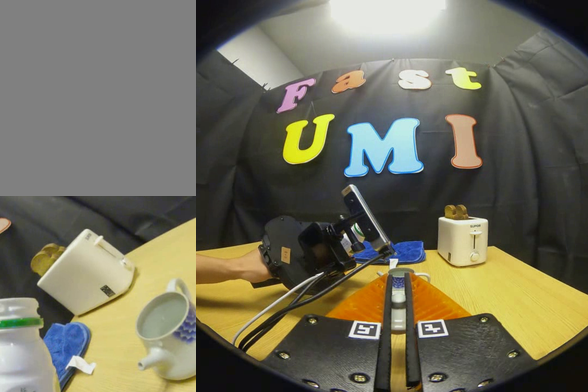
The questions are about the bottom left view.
The z-distance from the camera to the spot at (141, 336) is 15.8 cm.
The spot at (115, 335) lies at a distance from the spot at (8, 211) of about 60.9 cm.
The spot at (35, 351) appears at a camera distance of 8.3 cm.
Of the spot at (8, 211) and the spot at (130, 243), the more distant from the viewpoint is the spot at (130, 243).
From the lens, the spot at (81, 251) is about 38.1 cm away.
In the comparison between the spot at (155, 379) and the spot at (115, 335), the closer to the camera is the spot at (155, 379).
